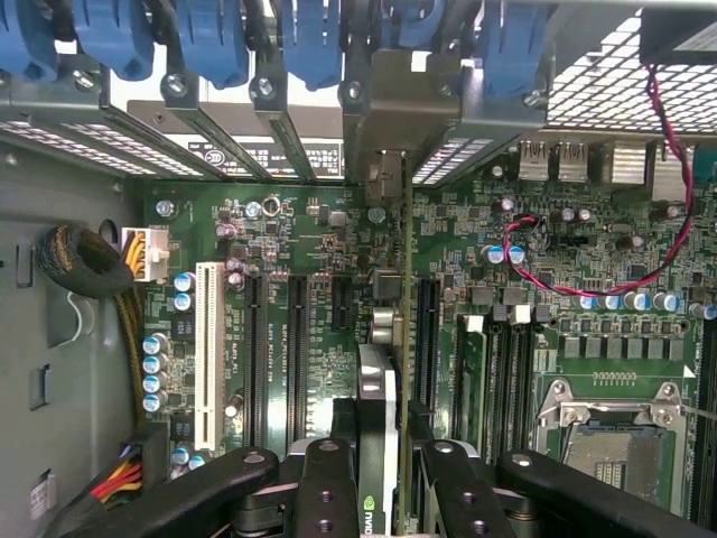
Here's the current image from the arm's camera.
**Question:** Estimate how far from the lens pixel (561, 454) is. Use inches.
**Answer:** 8.5

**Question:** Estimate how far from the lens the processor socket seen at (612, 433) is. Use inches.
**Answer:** 8.5

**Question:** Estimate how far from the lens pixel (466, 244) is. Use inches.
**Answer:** 8.4

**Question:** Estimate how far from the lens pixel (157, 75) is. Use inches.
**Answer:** 3.9

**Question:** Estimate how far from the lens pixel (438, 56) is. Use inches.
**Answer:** 3.9

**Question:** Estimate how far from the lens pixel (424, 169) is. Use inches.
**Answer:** 6.5

